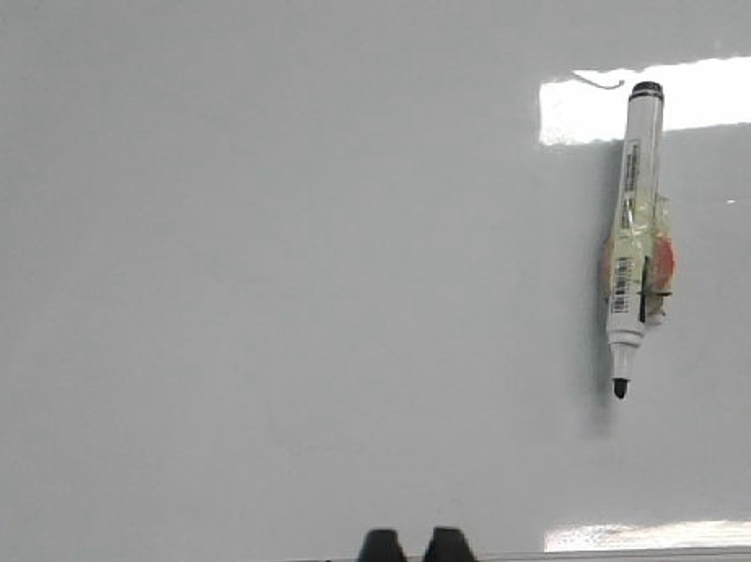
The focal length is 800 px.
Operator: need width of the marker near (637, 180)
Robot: 0.6 in
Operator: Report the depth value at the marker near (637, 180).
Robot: 13.2 in
